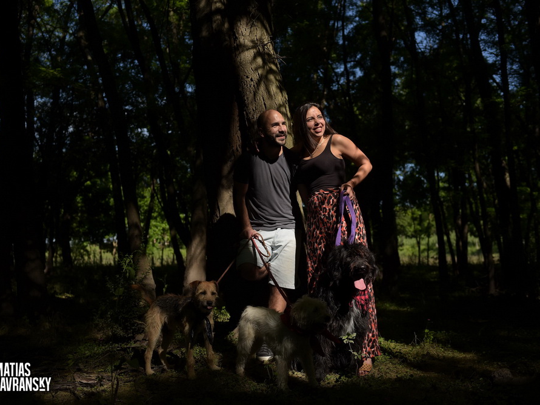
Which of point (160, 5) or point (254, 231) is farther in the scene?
point (160, 5)

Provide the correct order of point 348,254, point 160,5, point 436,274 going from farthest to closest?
point 436,274 > point 160,5 > point 348,254

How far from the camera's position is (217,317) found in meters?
7.61

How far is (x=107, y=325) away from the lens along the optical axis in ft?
20.8

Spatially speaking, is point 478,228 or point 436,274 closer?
point 478,228

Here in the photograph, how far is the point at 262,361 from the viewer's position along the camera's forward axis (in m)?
4.90

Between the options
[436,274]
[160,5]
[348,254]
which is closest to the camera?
[348,254]

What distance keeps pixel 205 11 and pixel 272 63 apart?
50.2 inches

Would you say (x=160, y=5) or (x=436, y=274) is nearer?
(x=160, y=5)

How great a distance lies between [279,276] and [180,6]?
11737 mm

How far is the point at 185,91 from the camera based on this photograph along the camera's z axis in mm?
15858

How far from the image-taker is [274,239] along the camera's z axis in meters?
4.73

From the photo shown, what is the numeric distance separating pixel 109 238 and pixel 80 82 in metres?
14.1

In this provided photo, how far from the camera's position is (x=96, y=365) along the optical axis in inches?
194

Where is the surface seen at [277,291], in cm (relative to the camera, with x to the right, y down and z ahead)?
(8, 94, 490)

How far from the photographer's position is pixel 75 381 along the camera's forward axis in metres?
4.42

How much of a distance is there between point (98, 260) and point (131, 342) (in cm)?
2215

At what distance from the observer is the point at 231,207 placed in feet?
20.1

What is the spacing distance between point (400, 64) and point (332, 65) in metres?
2.64

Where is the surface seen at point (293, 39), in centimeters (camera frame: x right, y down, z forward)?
(80, -569, 1614)

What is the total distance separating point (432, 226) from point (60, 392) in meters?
23.2

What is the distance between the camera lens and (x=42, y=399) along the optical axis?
13.0ft

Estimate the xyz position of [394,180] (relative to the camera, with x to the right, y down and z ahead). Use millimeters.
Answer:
(5569, -960, 20774)
